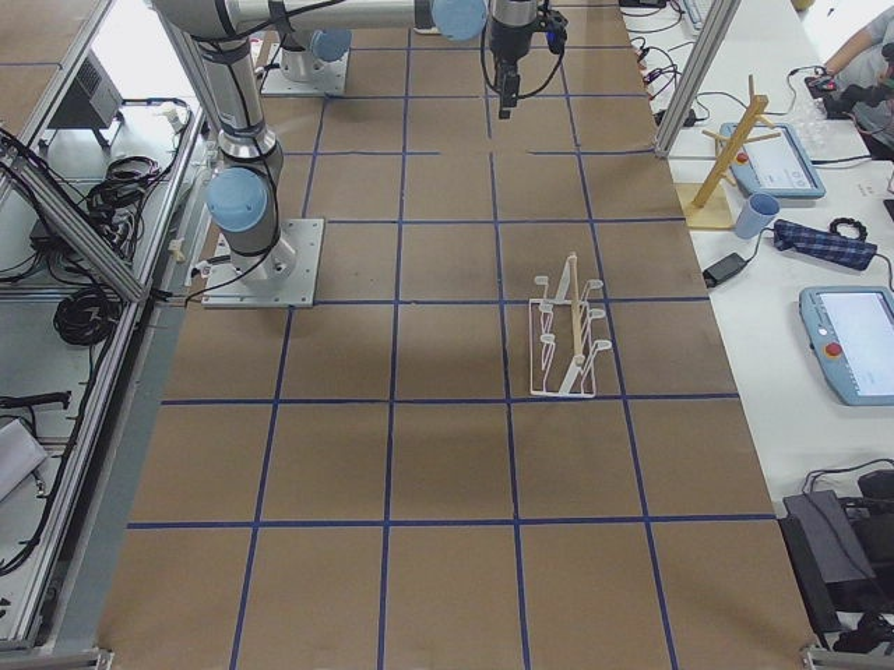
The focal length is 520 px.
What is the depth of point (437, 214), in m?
1.308
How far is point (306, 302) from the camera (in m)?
1.179
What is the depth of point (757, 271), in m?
1.308
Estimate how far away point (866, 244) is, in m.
1.304
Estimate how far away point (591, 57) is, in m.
1.630
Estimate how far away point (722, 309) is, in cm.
125.3
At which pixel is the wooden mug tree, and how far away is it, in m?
(706, 204), 1.400 m
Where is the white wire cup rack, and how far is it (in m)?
(563, 349), 1.109 m
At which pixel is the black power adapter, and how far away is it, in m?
(732, 263), 1.298 m
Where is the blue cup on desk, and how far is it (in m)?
(760, 208), 1.306 m
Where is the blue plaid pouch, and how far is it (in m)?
(845, 243), 1.298 m
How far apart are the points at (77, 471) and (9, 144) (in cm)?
98.9
